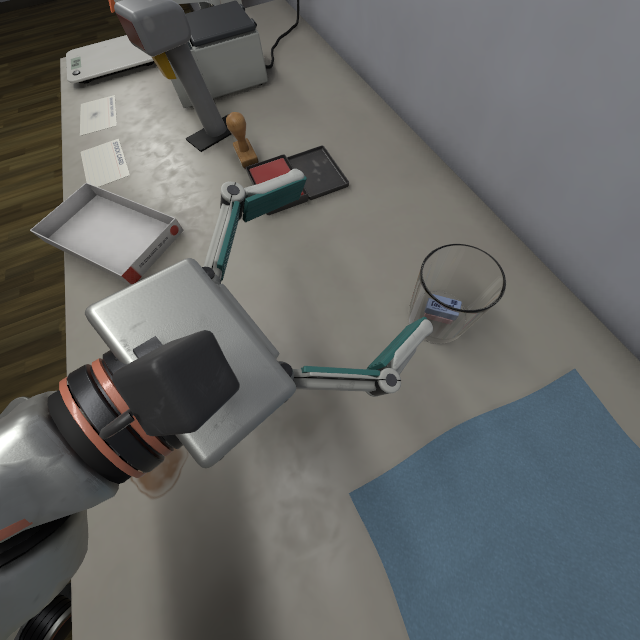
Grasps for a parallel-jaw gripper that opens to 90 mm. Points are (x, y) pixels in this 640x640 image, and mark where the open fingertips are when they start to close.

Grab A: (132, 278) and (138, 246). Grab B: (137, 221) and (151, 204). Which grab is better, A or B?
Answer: B

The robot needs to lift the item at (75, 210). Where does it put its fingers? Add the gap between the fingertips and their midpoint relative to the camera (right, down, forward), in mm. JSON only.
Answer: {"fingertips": [[125, 217], [138, 199]], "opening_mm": 42, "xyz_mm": [-312, -186, 490]}

